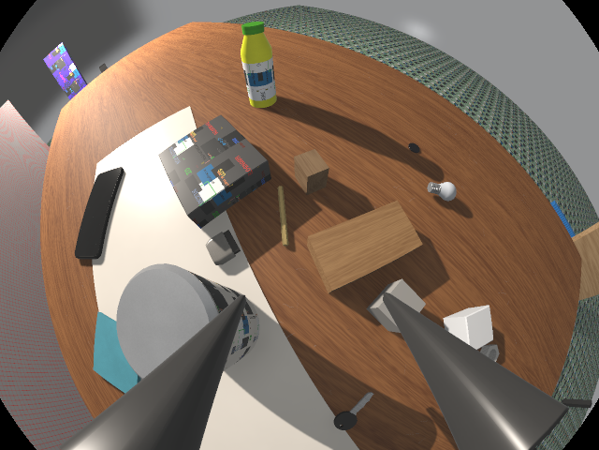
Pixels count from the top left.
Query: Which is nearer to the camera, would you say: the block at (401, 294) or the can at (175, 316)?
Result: the can
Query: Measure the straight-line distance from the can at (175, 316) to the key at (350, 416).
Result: 186 mm
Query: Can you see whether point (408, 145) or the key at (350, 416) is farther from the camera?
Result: point (408, 145)
